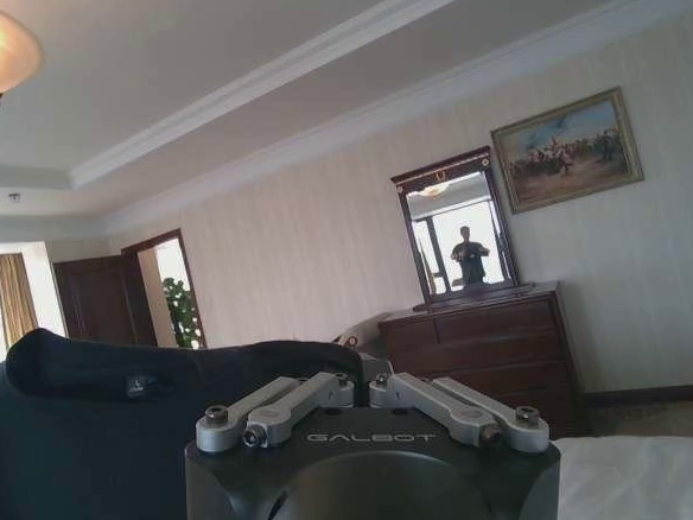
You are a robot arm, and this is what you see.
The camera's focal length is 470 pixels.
<question>Could you estimate how far the point at (535, 365) is from the camera?
A: 17.6 feet B: 9.2 feet C: 33.4 feet</question>
<answer>B</answer>
<question>What's the range from the camera to the point at (617, 259)?
A: 24.9 feet B: 39.5 feet C: 9.8 feet D: 15.6 feet</question>
<answer>C</answer>
<question>Am I right that the point at (35, 281) is closer to the camera than the point at (470, 354), or not?
A: No B: Yes</question>
<answer>A</answer>
<question>What distance separates the point at (211, 249) from the camera?
A: 14.6 feet B: 32.0 feet</question>
<answer>A</answer>
<question>The point at (535, 365) from the point at (209, 278), distance?
A: 6.0 feet B: 27.5 feet C: 9.9 feet D: 16.5 feet</question>
<answer>C</answer>
<question>distance from camera to the point at (258, 219)?
A: 60.6 feet B: 13.7 feet C: 28.8 feet</question>
<answer>B</answer>
<question>Depth estimate for the point at (209, 278), please.
A: 30.2 feet B: 14.8 feet</question>
<answer>B</answer>
